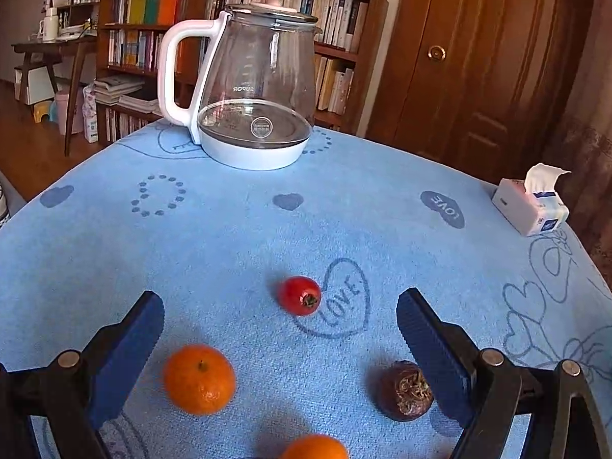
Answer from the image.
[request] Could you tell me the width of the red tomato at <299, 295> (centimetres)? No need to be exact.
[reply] The red tomato at <299, 295>: about 3 centimetres.
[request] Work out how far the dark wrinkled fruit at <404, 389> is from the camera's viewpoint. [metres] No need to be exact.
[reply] It's 0.16 metres away.
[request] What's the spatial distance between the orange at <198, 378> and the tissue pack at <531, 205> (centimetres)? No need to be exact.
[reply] Best guess: 48 centimetres.
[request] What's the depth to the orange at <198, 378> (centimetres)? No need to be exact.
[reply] Roughly 14 centimetres.
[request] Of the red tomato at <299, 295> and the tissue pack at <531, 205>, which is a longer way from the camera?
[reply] That's the tissue pack.
